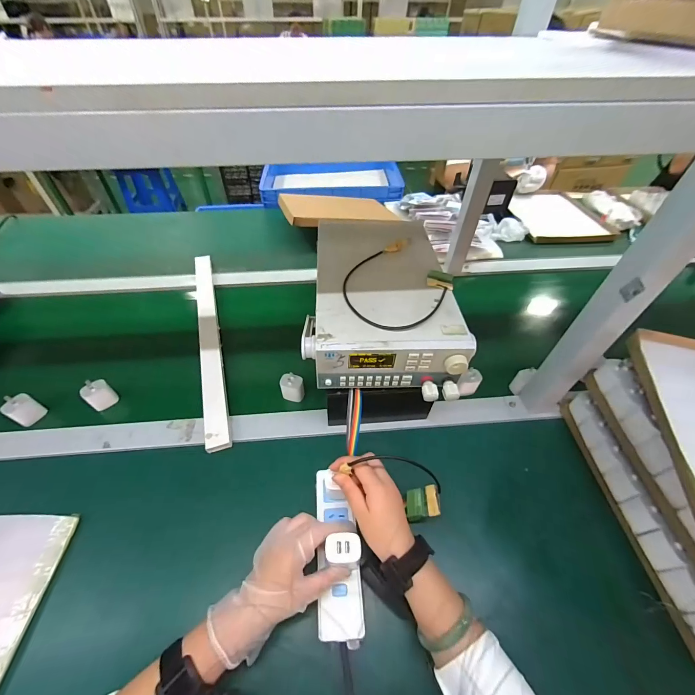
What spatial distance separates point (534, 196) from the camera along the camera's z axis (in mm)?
1191

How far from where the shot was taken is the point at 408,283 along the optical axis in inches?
19.76

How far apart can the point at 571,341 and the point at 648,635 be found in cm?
39.2

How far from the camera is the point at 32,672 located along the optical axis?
345 millimetres

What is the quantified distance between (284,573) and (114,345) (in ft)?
3.027

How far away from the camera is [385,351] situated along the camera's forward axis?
417 mm

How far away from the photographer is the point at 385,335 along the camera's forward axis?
42.3 cm

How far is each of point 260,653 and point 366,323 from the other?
0.409 meters

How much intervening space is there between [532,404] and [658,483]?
0.186 m

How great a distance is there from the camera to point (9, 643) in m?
0.349

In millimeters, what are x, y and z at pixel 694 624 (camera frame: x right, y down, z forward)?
(395, 315, 366)

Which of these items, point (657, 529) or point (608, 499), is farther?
point (608, 499)

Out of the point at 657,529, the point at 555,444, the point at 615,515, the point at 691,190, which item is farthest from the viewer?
the point at 555,444

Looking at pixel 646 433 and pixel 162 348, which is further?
pixel 162 348

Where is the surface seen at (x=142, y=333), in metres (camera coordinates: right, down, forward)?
(-0.679, -0.048, 1.011)

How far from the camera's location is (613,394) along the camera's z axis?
47.8cm

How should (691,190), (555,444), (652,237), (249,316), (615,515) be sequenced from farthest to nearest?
(249,316) > (555,444) > (615,515) > (652,237) > (691,190)

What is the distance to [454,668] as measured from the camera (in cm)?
32.0

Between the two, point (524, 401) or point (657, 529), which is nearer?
point (657, 529)

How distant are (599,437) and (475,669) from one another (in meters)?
0.370

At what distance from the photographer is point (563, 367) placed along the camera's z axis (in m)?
0.492

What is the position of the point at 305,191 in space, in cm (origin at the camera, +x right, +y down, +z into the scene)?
(-15.3, -55.8, 111.7)

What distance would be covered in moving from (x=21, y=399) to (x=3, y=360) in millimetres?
287
